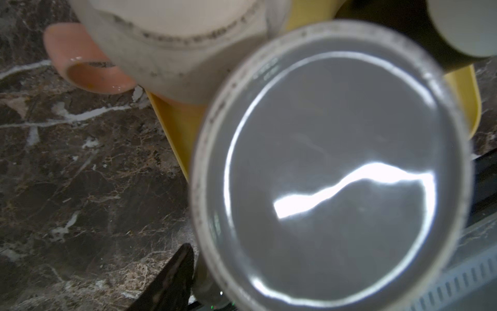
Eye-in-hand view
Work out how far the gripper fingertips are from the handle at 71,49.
Looks like 5 inches.

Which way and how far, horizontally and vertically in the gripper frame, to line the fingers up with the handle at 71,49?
Move 3 inches left and 4 inches up.

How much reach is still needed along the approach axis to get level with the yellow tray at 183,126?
3 inches from the fingertips.

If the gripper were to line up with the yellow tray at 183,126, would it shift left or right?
Hmm, left.

